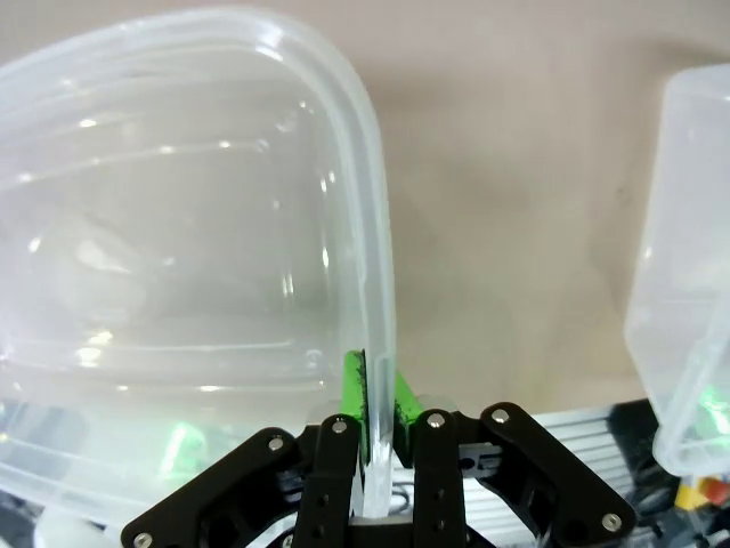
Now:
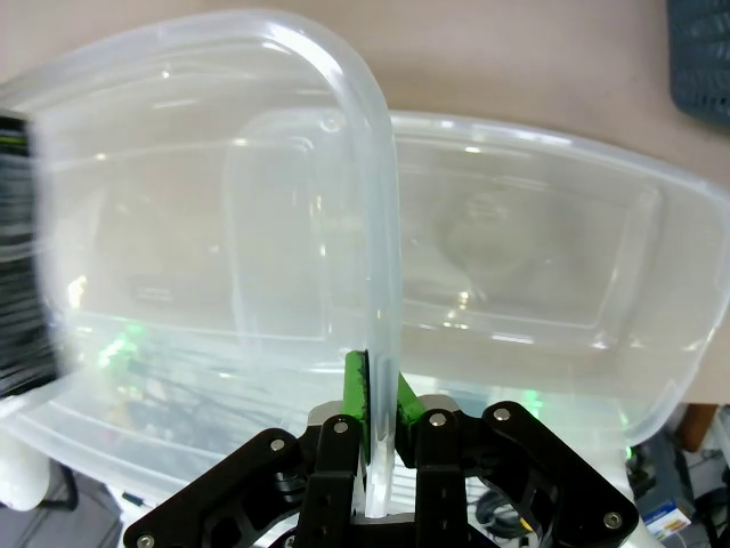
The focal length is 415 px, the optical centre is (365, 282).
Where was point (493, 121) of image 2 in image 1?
out of view
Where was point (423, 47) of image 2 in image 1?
out of view
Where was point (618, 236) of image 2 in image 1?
out of view
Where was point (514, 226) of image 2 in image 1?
out of view
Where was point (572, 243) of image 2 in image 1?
out of view
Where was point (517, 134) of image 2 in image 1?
out of view
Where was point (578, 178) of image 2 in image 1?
out of view
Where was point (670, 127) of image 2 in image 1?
out of view
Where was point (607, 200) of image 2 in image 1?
out of view
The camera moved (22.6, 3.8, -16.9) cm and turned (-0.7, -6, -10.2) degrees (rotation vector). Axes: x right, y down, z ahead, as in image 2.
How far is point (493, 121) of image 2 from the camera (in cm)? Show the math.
Same point in image 1: out of view, so can't triangulate
Estimated depth ≈ 27.5 cm
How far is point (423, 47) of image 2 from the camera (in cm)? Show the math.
Same point in image 1: out of view, so can't triangulate
Estimated depth ≈ 26.1 cm
